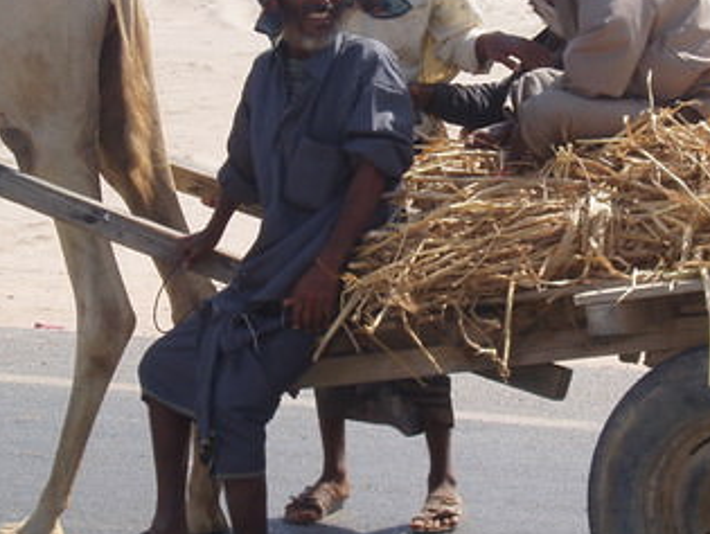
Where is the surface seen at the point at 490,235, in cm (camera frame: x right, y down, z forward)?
(33, -8, 442)

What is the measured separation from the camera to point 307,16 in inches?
188

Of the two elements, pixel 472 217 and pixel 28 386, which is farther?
pixel 28 386

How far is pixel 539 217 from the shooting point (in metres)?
4.36

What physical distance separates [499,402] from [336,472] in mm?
1748

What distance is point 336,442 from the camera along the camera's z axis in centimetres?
617

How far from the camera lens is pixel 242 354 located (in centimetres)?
473

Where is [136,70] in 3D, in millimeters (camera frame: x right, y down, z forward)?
(-734, -658, 6004)

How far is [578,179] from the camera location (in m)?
4.47

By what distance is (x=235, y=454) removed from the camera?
466cm

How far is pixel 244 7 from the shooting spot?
32376 millimetres

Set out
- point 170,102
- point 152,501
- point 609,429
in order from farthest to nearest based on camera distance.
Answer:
point 170,102
point 152,501
point 609,429

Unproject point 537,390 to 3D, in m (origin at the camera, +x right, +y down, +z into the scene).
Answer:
(0.48, 0.32, 4.71)

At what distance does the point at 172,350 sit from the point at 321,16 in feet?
3.26

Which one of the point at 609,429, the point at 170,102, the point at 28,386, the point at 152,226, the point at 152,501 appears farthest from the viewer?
the point at 170,102

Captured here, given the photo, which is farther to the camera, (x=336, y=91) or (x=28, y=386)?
(x=28, y=386)

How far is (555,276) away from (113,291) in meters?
2.00

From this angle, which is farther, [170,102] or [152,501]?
[170,102]

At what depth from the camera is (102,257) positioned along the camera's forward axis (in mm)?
5895

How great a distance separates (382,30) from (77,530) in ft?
6.46

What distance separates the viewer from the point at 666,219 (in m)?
4.23

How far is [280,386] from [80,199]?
37.1 inches

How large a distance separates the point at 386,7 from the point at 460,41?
29 centimetres
